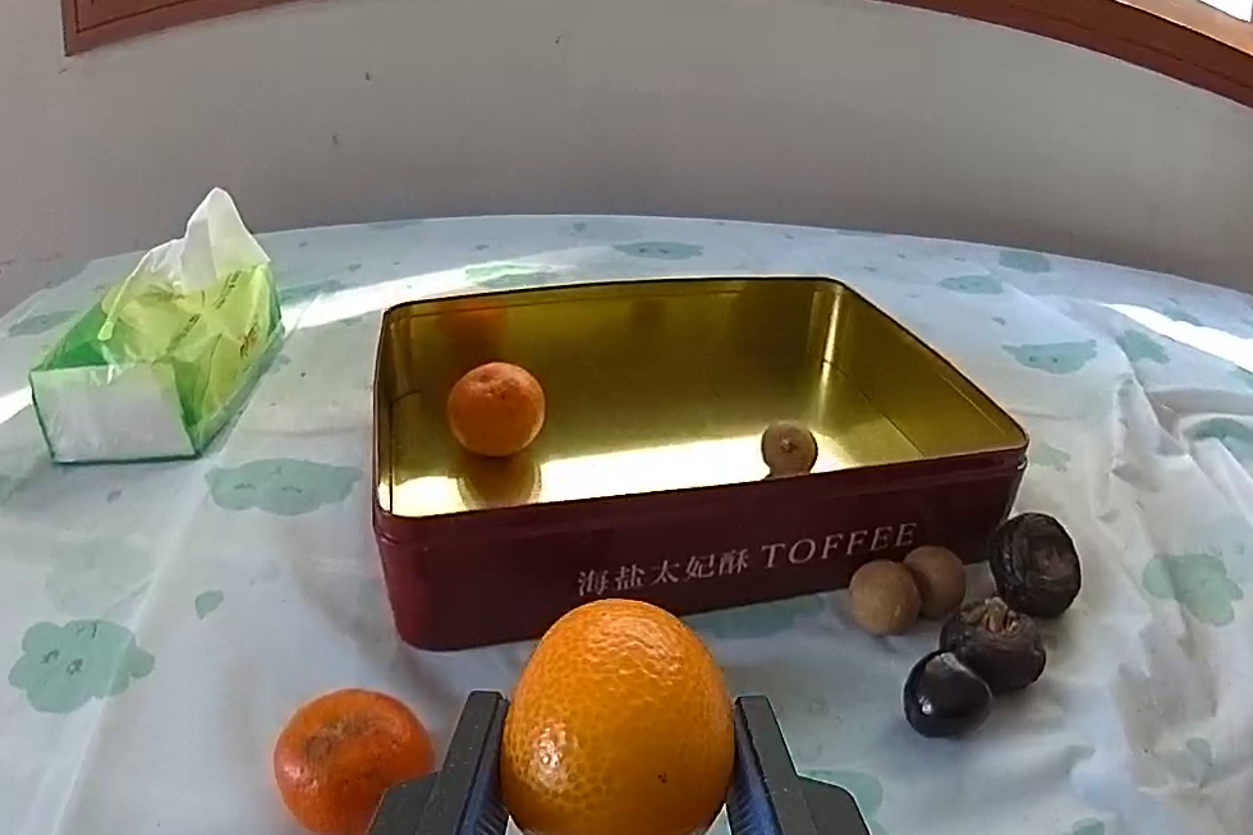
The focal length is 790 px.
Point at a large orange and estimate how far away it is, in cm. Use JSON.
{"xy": [619, 752], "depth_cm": 9.7}
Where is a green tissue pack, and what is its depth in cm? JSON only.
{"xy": [165, 349], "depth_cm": 31.7}
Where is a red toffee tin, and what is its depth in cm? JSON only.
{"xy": [702, 560], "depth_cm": 25.1}
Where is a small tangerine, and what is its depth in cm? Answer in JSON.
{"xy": [353, 758], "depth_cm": 17.7}
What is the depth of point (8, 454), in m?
0.334
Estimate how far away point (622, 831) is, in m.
0.096
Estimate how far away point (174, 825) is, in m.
0.184
